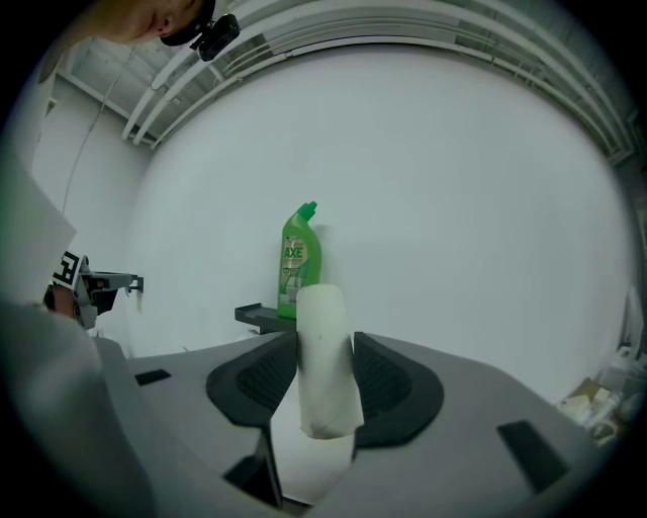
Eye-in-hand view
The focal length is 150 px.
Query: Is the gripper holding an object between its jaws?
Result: Yes, it is.
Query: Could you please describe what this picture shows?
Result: A fisheye view shows a gripper with black jaws holding a white cylindrical object, with a green bottle on a small dark ledge against a white wall behind it.
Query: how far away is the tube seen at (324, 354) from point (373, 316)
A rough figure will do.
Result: 9 inches
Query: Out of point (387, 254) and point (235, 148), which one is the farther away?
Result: point (235, 148)
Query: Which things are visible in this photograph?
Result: A green bottle, a white cylindrical object, a gripper with black jaws, a small dark ledge, a white wall, overhead pipes, a black-and-white marker, and part of a person's face are visible.
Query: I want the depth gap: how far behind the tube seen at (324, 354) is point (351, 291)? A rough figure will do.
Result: 8 inches
